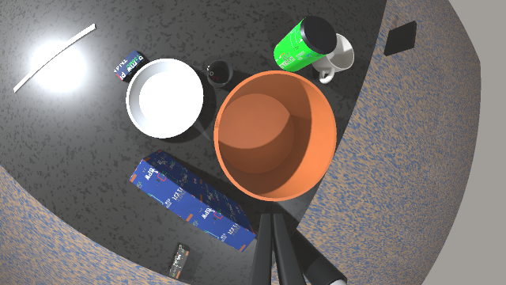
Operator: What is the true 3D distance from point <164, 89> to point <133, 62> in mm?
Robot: Approximately 79 millimeters
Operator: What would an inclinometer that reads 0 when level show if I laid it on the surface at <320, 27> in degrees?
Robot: Approximately 0 deg
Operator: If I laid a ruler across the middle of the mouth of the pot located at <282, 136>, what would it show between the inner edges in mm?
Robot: Approximately 162 millimeters
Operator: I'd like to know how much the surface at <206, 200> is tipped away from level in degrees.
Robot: Approximately 89 deg
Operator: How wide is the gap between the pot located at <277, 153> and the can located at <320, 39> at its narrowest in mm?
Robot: Approximately 49 millimeters
